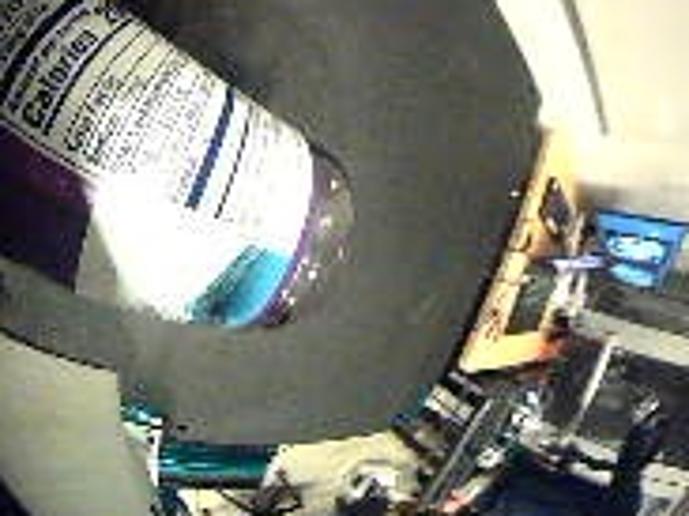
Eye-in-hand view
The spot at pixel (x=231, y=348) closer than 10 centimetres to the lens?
no
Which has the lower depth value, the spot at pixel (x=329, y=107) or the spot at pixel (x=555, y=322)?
the spot at pixel (x=329, y=107)
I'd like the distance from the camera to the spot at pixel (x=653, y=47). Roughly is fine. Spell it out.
twenty-five centimetres
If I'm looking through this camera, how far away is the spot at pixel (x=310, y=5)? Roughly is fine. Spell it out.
twenty-five centimetres
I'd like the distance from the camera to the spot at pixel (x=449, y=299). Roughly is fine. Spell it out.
fifty-four centimetres
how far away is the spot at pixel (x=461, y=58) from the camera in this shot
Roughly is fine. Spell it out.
thirty-eight centimetres
